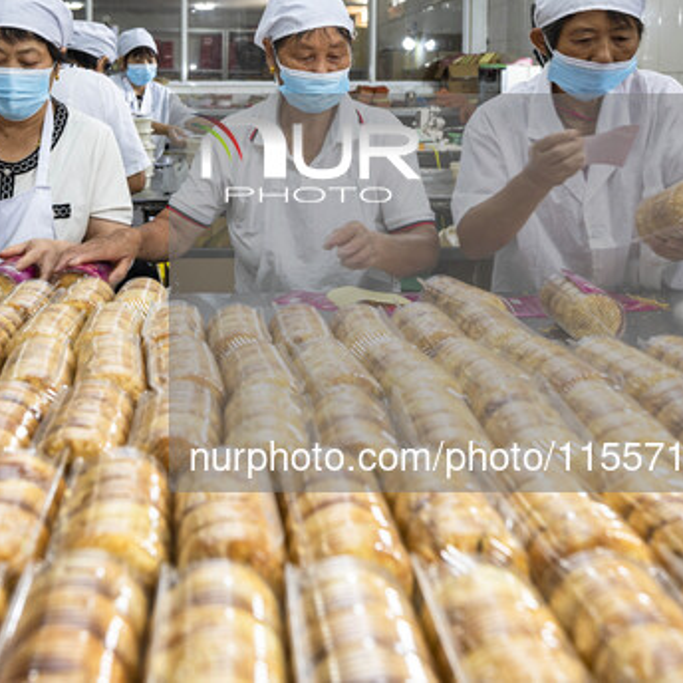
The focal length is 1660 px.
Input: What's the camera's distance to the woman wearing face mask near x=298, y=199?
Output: 2.55 m
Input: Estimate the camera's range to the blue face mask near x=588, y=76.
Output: 3.12 m
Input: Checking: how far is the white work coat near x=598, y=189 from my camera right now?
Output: 2.56 m
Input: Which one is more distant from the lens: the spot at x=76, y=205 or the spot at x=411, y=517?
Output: the spot at x=76, y=205
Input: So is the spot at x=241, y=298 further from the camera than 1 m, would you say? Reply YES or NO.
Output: YES
